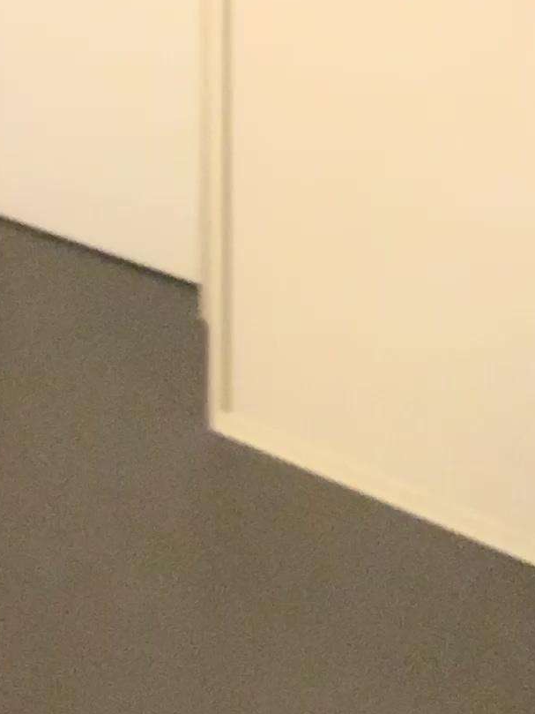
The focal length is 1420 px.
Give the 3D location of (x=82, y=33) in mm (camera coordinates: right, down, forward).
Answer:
(-459, -805, 3565)

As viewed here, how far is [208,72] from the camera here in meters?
2.59

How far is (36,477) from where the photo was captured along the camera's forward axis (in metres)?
2.76

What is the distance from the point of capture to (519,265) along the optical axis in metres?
2.35

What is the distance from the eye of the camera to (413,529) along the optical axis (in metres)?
2.63

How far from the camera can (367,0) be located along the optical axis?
2.35 m

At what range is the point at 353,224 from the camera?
2.54 metres

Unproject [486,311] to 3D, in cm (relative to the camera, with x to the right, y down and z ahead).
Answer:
(37, -8, 242)

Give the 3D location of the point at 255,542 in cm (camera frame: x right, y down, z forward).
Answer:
(-2, 34, 258)

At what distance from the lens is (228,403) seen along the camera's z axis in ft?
9.48

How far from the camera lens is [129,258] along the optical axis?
3.70 m

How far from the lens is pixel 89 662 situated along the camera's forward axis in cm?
226
